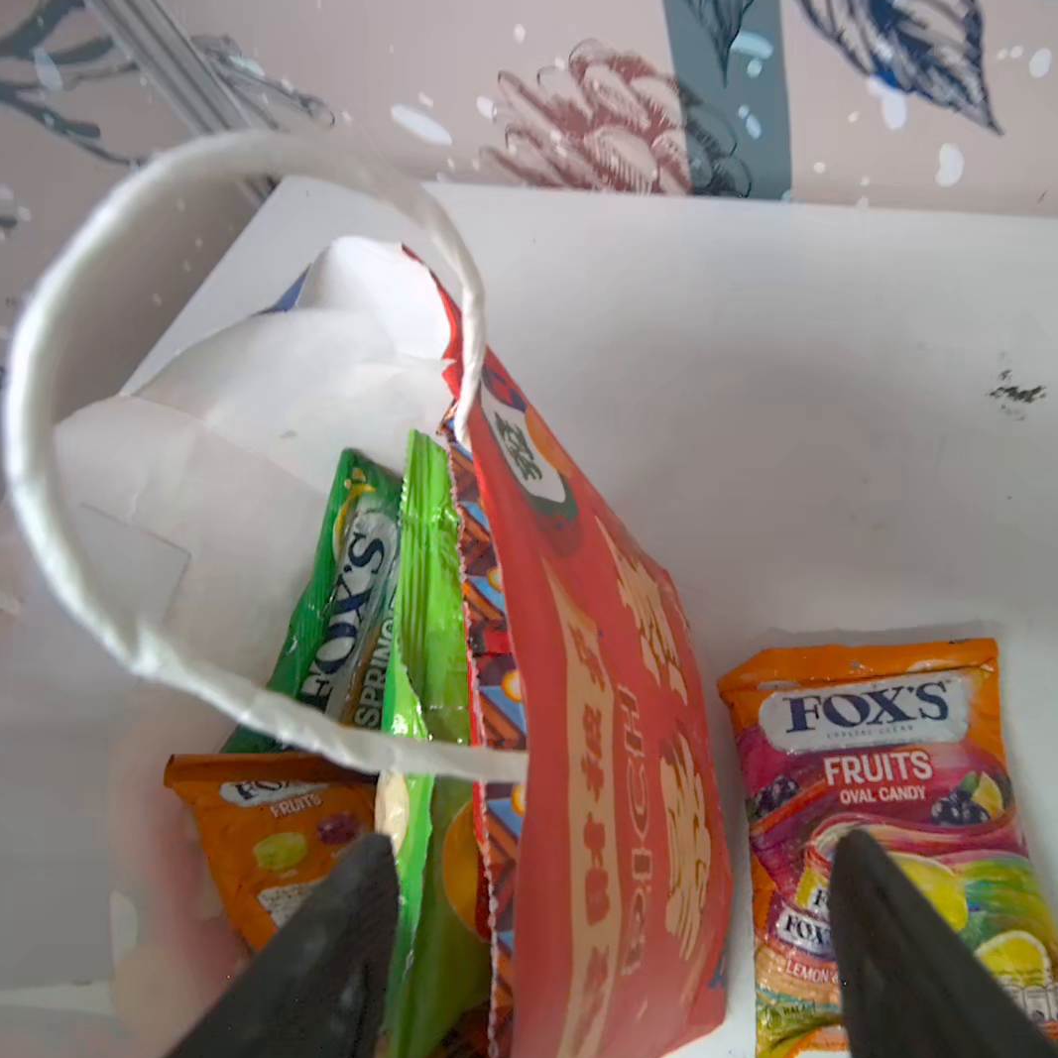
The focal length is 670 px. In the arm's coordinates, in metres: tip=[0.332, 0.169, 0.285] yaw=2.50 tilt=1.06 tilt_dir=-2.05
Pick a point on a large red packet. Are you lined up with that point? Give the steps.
Large red packet: at (606, 841)
Going straight down, the gripper lands at: (763, 910)
Offset right in the image: about -0.016 m
Offset up in the image: about 0.008 m
Image right, in the arm's axes = (cos(yaw), sin(yaw)) = (cos(2.50), sin(2.50)) = (-0.801, 0.598)
Image up, in the arm's axes = (-sin(yaw), cos(yaw)) = (-0.598, -0.801)
Move = offset right * image right + offset up * image up = -0.016 * (-0.801, 0.598) + 0.008 * (-0.598, -0.801) = (0.008, -0.016) m
New position = tip + move = (0.332, 0.169) + (0.008, -0.016) = (0.340, 0.153) m
Length of the move = sqrt(0.008^2 + (-0.016)^2) = 0.018 m
Lined up (within 0.02 m)? 0.018 < 0.02, so yes
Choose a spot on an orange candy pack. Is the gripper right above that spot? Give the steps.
Orange candy pack: at (870, 746)
Going straight down, the gripper lands at: (763, 910)
Offset right in the image: about 0.056 m
Offset up in the image: about 0.058 m
Image right, in the arm's axes = (cos(yaw), sin(yaw)) = (cos(2.50), sin(2.50)) = (-0.801, 0.598)
Image up, in the arm's axes = (-sin(yaw), cos(yaw)) = (-0.598, -0.801)
Move = offset right * image right + offset up * image up = 0.056 * (-0.801, 0.598) + 0.058 * (-0.598, -0.801) = (-0.080, -0.013) m
New position = tip + move = (0.332, 0.169) + (-0.080, -0.013) = (0.252, 0.156) m
Length of the move = sqrt((-0.080)^2 + (-0.013)^2) = 0.081 m
Lined up (within 0.02 m)? 0.081 >= 0.02, so no
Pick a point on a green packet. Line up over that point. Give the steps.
Green packet: at (334, 654)
Going straight down, the gripper lands at: (763, 910)
Offset right in the image: about -0.150 m
Offset up in the image: about 0.082 m
Image right, in the arm's axes = (cos(yaw), sin(yaw)) = (cos(2.50), sin(2.50)) = (-0.801, 0.598)
Image up, in the arm's axes = (-sin(yaw), cos(yaw)) = (-0.598, -0.801)
Move = offset right * image right + offset up * image up = -0.150 * (-0.801, 0.598) + 0.082 * (-0.598, -0.801) = (0.071, -0.155) m
New position = tip + move = (0.332, 0.169) + (0.071, -0.155) = (0.403, 0.014) m
Length of the move = sqrt(0.071^2 + (-0.155)^2) = 0.170 m
Lined up to begin with (within 0.02 m)? 0.170 >= 0.02, so no
